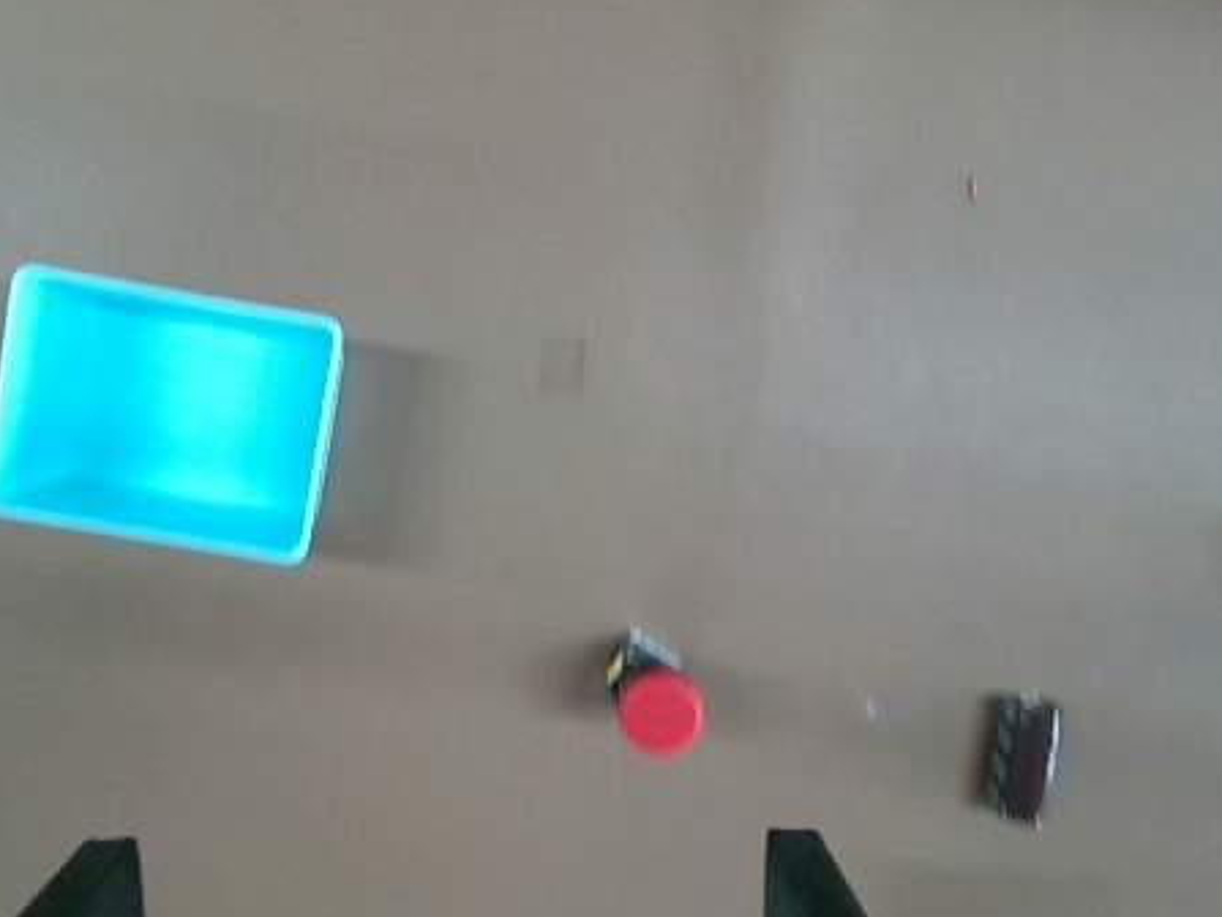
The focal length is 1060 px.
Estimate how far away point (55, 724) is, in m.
0.539
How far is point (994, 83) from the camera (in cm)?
53.8
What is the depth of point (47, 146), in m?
0.519
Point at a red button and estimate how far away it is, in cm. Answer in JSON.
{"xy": [661, 708], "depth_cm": 48.0}
